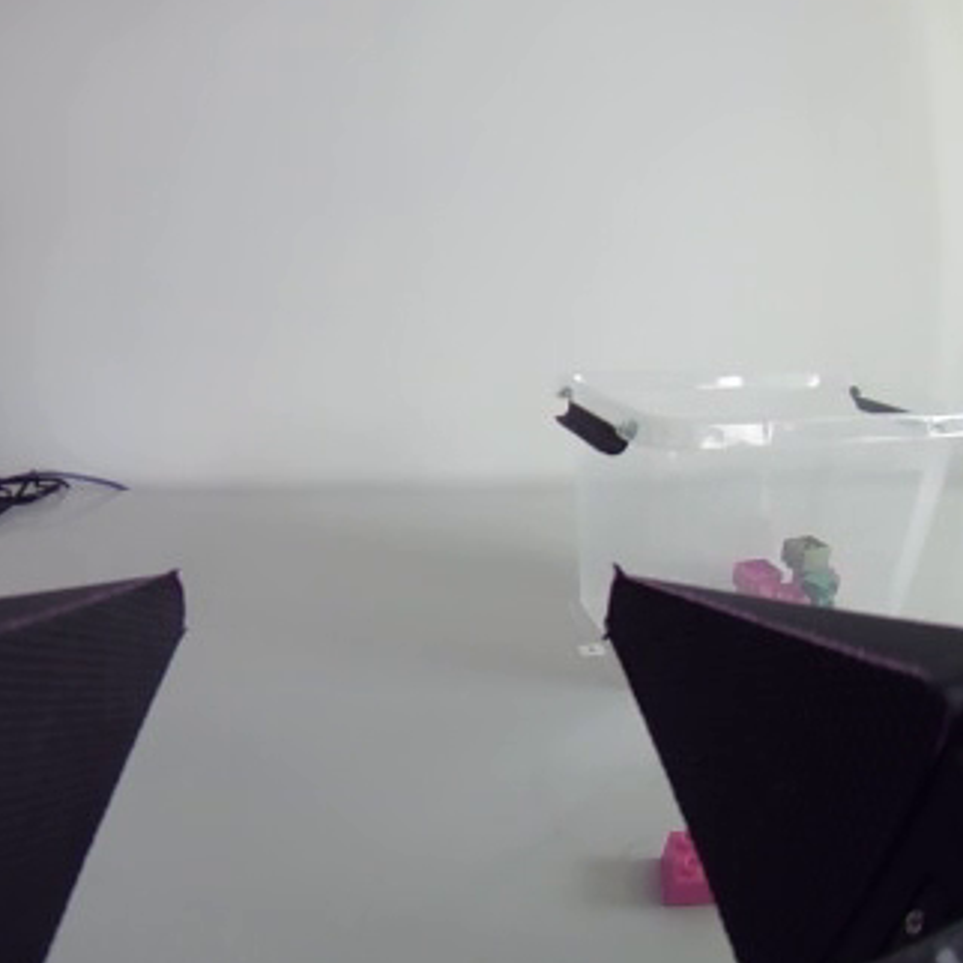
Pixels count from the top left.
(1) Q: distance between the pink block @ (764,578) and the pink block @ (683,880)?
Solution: 21.4 cm.
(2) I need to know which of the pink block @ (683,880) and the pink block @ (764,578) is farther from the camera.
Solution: The pink block @ (764,578).
